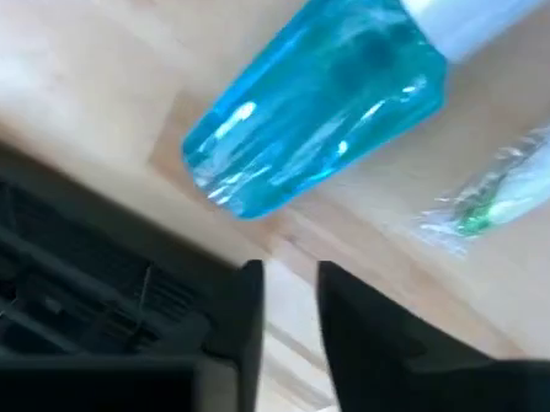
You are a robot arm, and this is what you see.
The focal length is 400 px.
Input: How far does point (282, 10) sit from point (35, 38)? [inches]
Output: 3.4
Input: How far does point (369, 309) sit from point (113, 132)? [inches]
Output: 4.4
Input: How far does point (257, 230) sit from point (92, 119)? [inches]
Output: 2.9
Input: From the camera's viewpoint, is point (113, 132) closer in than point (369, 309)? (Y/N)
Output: N
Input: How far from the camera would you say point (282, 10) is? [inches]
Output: 3.9
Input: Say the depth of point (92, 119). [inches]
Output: 5.6
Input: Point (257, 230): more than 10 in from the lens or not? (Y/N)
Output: N
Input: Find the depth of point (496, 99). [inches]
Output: 3.7
